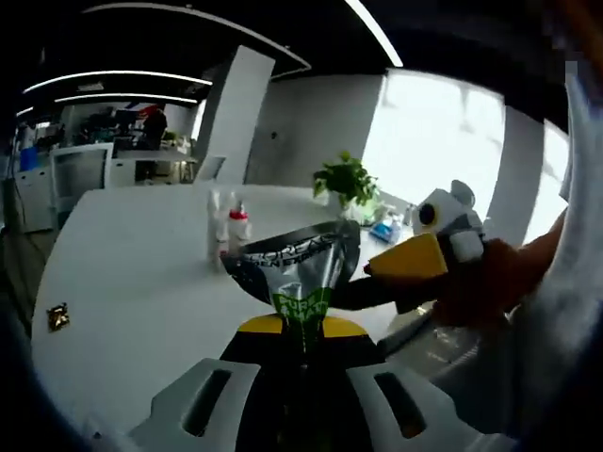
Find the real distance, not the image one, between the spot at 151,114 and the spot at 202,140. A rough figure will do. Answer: 1.9m
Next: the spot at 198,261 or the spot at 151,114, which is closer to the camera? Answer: The spot at 198,261
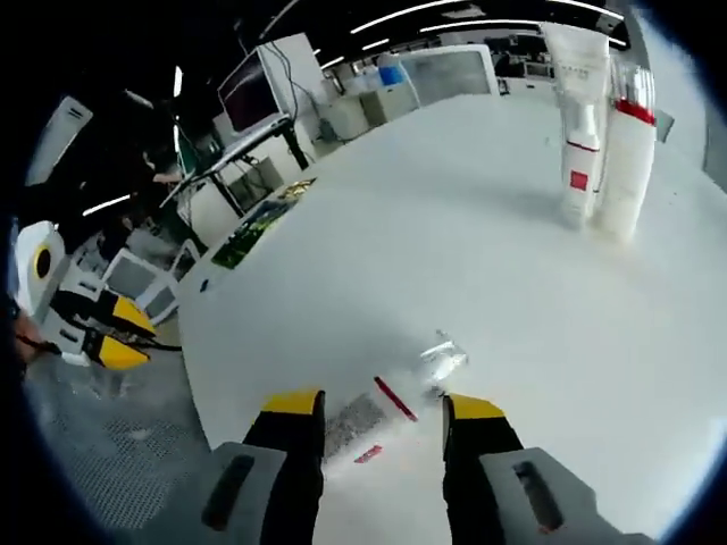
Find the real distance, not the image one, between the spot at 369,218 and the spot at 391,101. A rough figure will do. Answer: 2.8m
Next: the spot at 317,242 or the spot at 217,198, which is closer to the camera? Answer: The spot at 317,242
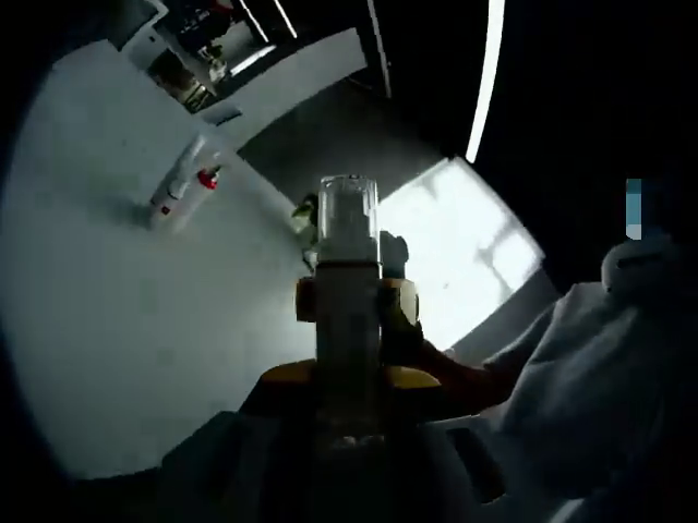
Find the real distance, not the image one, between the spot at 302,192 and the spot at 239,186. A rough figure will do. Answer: 2.1m
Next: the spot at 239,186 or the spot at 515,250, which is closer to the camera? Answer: The spot at 239,186
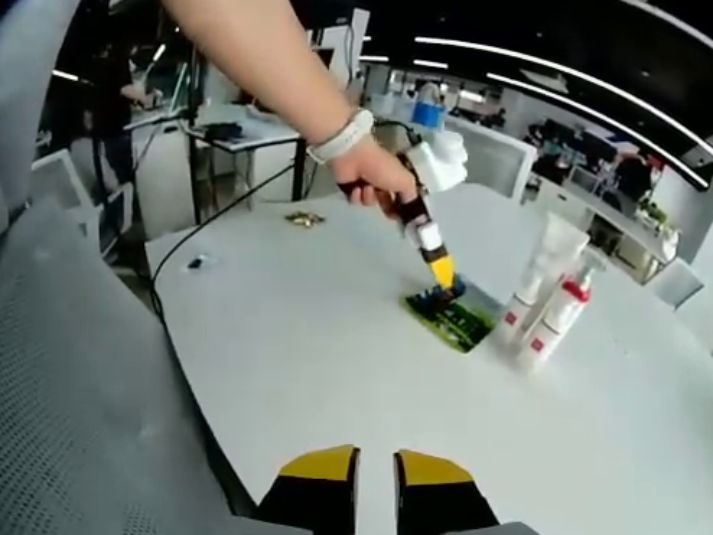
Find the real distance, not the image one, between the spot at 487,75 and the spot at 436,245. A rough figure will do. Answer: 6.0m
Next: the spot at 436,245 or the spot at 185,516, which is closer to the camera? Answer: The spot at 185,516
